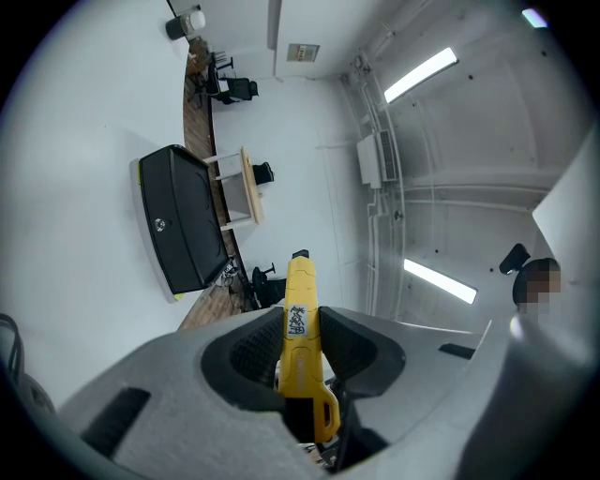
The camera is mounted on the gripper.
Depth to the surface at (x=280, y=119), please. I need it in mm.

2246 millimetres.

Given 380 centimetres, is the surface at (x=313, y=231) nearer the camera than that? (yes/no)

yes

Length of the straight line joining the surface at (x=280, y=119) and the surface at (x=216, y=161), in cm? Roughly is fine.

Estimated: 146 centimetres.

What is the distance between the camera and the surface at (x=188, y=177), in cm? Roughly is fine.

Roughly 21 centimetres.

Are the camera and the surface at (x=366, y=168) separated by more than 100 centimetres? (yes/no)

yes

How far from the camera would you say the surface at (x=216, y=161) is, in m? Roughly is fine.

About 2.20 metres from the camera.

